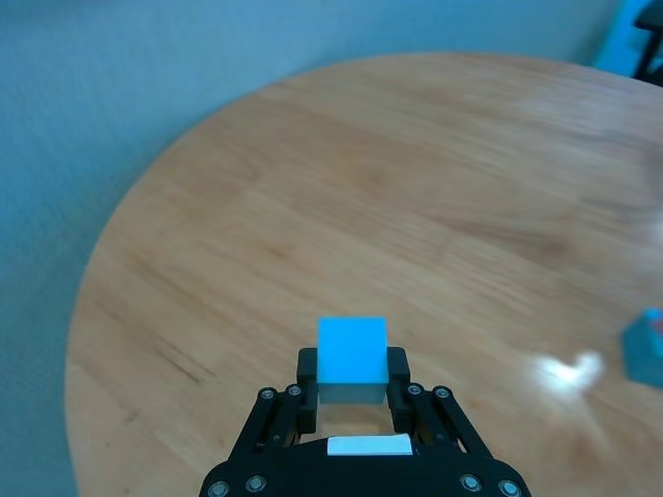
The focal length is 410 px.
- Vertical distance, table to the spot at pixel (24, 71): 9 cm
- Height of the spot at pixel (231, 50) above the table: 5 cm
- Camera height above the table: 23 cm
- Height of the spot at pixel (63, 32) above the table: 11 cm
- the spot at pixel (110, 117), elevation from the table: 3 cm
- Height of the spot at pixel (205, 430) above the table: 0 cm
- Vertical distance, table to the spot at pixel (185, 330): 0 cm
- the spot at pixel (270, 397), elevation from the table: 8 cm
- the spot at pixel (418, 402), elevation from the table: 8 cm
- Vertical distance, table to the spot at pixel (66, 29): 11 cm
